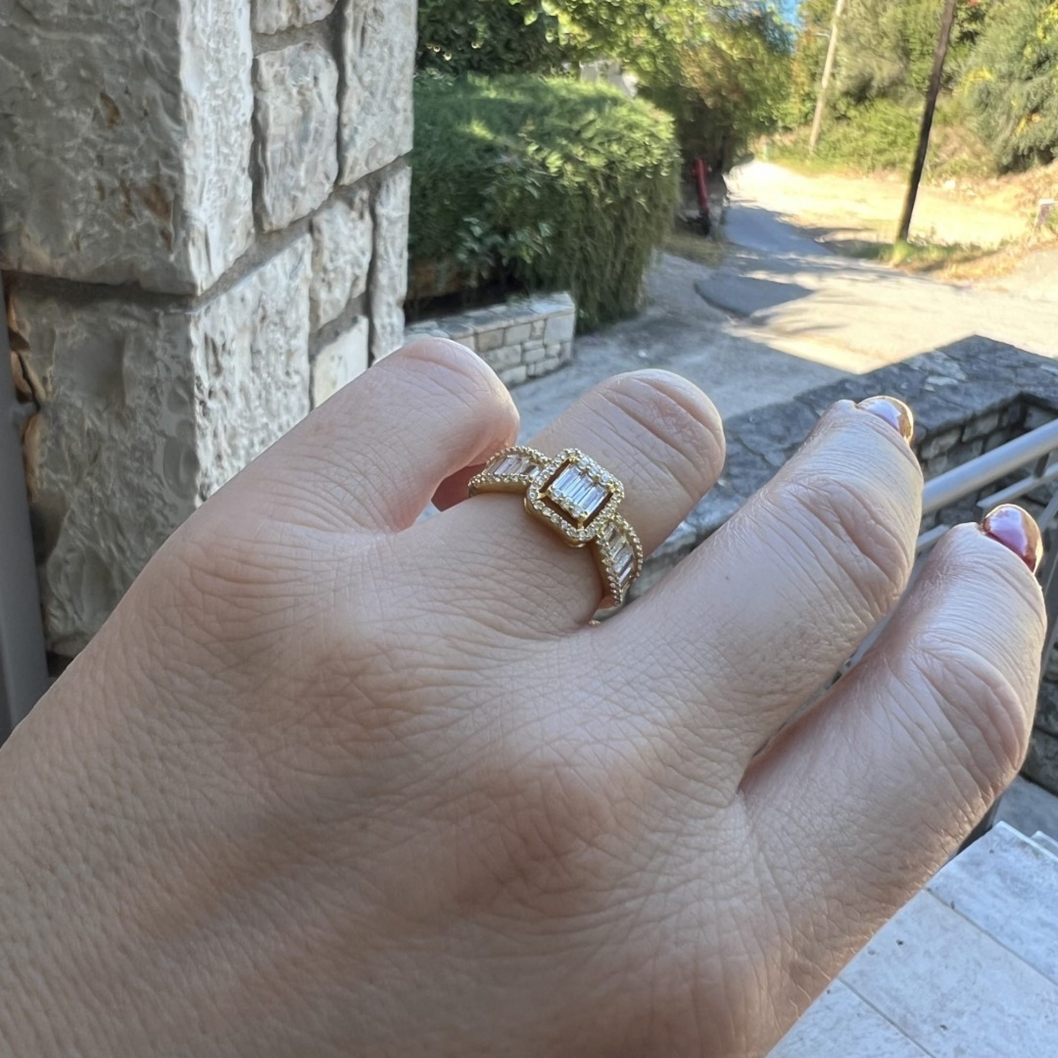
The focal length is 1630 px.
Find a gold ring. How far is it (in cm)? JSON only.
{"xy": [571, 508], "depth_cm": 18.0}
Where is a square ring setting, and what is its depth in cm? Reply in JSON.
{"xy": [574, 496], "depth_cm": 18.1}
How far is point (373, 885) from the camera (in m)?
0.169
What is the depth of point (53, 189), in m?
0.232
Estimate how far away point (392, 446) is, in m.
0.190
